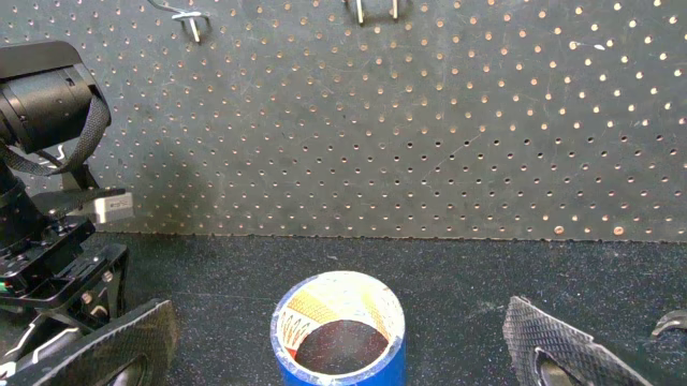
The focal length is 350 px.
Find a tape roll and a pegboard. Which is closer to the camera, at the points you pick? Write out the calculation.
Tape roll: at (341, 295), depth ~ 27.2 cm
Pegboard: at (476, 118), depth ~ 30.6 cm
Depths: 27.2 < 30.6
Closer: tape roll
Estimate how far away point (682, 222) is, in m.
0.31
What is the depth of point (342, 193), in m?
0.36
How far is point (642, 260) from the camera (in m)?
0.31
